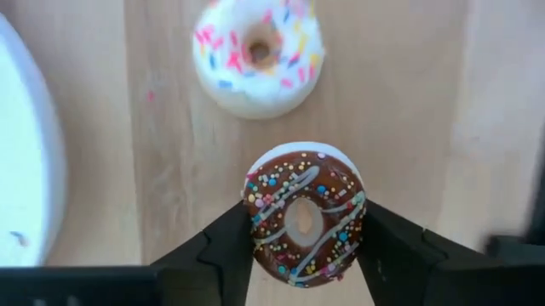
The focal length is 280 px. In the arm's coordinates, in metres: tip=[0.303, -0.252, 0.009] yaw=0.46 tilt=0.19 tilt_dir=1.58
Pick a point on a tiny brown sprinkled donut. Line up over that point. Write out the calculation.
Tiny brown sprinkled donut: at (303, 216)
Going straight down, the gripper lands at: (300, 203)
Gap right in the picture ≈ -0.002 m
Gap up in the picture ≈ 0.004 m
Picture right, in the arm's axes = (cos(yaw), sin(yaw)) = (cos(0.46), sin(0.46)) = (0.896, 0.444)
Picture up, in the arm's axes = (-sin(yaw), cos(yaw)) = (-0.444, 0.896)
Move = gap right × picture right + gap up × picture up = -0.002 × (0.896, 0.444) + 0.004 × (-0.444, 0.896) = (-0.004, 0.003) m
New position = tip + move = (0.303, -0.252) + (-0.004, 0.003) = (0.299, -0.249) m
Distance to move = √((-0.004)² + 0.003²) = 0.005 m
Lined up before the move (within 0.02 m)? 0.005 < 0.02, so yes
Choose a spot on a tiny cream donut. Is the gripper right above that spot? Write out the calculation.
Tiny cream donut: at (258, 51)
Going straight down, the gripper lands at: (300, 203)
Gap right in the picture ≈ -0.015 m
Gap up in the picture ≈ 0.058 m
Picture right, in the arm's axes = (cos(yaw), sin(yaw)) = (cos(0.46), sin(0.46)) = (0.896, 0.444)
Picture up, in the arm's axes = (-sin(yaw), cos(yaw)) = (-0.444, 0.896)
Move = gap right × picture right + gap up × picture up = -0.015 × (0.896, 0.444) + 0.058 × (-0.444, 0.896) = (-0.039, 0.045) m
New position = tip + move = (0.303, -0.252) + (-0.039, 0.045) = (0.264, -0.207) m
Distance to move = √((-0.039)² + 0.045²) = 0.060 m
Lined up (within 0.02 m)? 0.060 ≥ 0.02, so no
